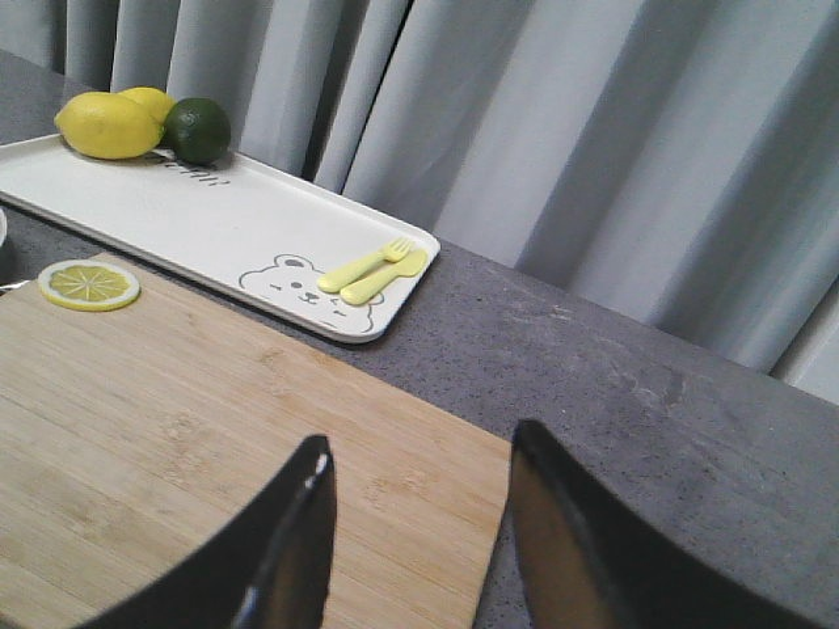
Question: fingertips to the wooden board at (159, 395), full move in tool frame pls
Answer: left 0.147 m; down 0.105 m; forward 0.219 m

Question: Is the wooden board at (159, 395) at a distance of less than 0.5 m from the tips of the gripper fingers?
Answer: yep

